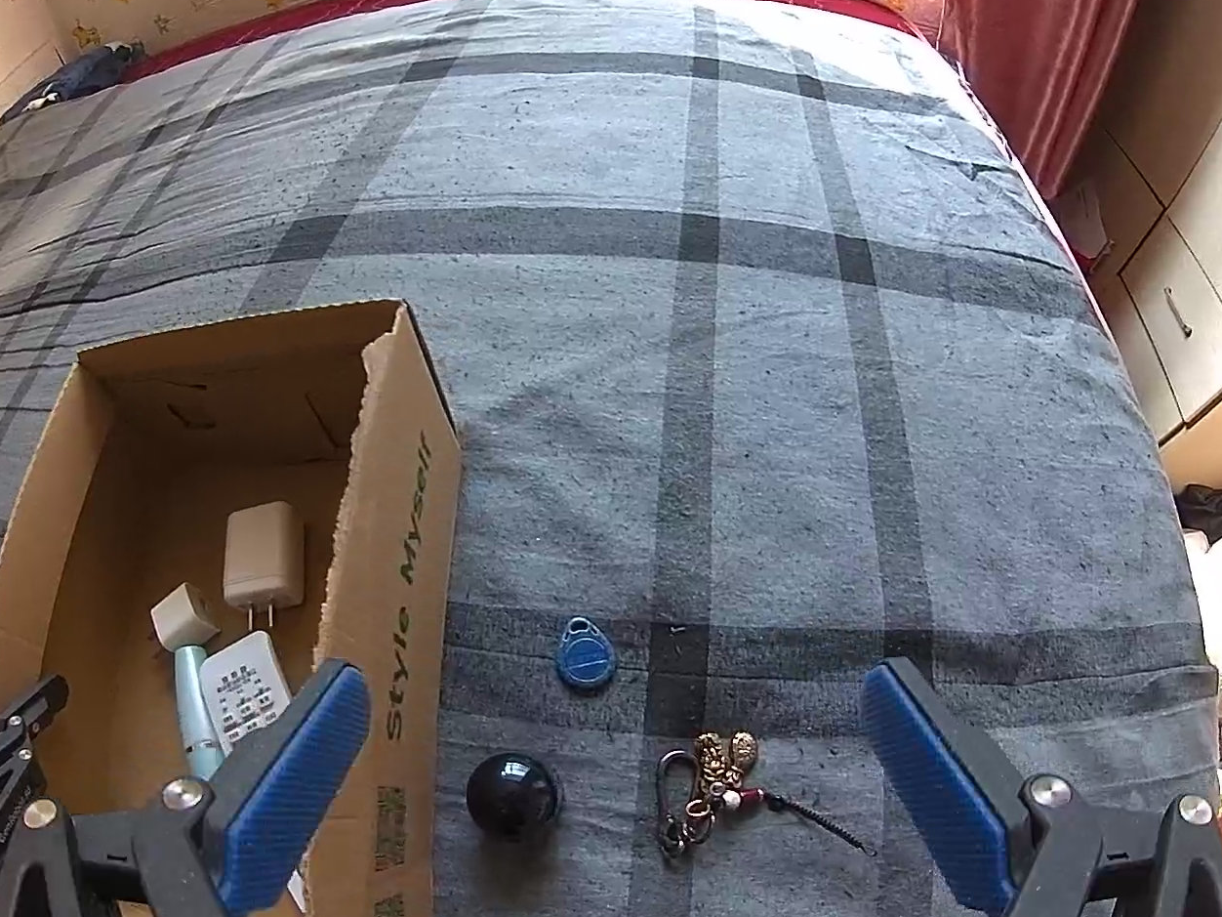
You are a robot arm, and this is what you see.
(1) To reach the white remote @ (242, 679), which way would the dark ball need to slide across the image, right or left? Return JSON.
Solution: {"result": "left"}
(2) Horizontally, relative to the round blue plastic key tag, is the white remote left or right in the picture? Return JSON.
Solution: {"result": "left"}
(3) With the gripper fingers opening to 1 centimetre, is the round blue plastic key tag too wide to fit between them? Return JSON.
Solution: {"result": true}
